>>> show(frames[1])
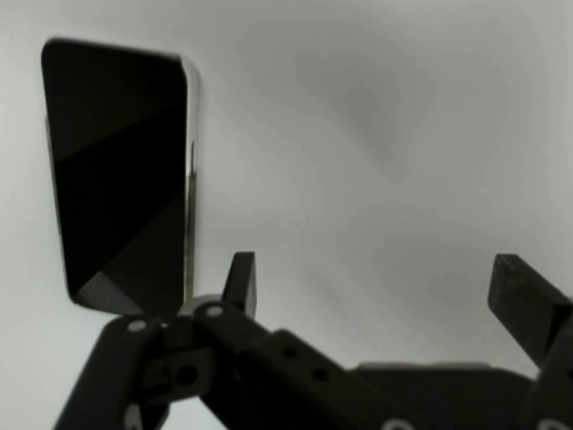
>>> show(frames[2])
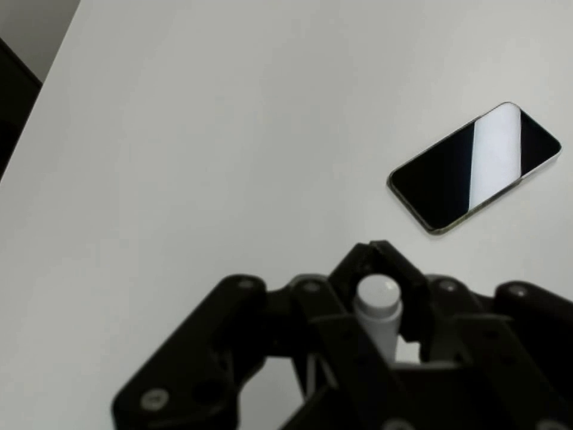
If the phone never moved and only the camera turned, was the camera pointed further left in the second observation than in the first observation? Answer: yes
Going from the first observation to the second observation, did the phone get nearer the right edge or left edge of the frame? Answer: right edge
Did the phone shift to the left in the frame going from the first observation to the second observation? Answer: no
